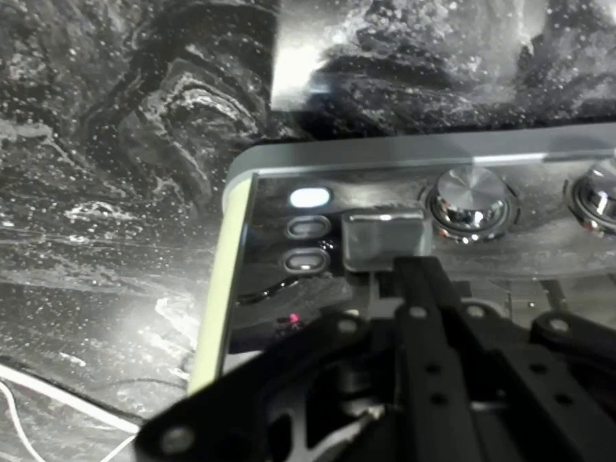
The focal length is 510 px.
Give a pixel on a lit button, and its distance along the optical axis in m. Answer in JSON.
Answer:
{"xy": [310, 198], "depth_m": 0.213}

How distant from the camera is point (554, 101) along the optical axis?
0.734 feet

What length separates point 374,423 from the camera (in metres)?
0.093

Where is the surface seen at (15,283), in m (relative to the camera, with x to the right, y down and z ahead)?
(-0.198, 0.035, 0.349)

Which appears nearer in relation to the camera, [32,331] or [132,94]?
[132,94]

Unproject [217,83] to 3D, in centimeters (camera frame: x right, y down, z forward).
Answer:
(-4.0, -6.5, 22.6)

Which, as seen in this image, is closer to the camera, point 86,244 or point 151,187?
point 151,187

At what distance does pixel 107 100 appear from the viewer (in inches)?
9.28

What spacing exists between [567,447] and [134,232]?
0.883 feet

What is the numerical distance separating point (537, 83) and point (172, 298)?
0.845 ft

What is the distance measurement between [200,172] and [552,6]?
175mm

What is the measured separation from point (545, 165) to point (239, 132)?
13.8 centimetres

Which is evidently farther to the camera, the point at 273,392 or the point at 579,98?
the point at 579,98

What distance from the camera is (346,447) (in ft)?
0.288

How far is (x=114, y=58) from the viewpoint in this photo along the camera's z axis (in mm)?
220

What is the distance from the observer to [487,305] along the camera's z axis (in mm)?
129

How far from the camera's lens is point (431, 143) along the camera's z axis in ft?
0.739

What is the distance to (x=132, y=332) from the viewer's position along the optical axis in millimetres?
387
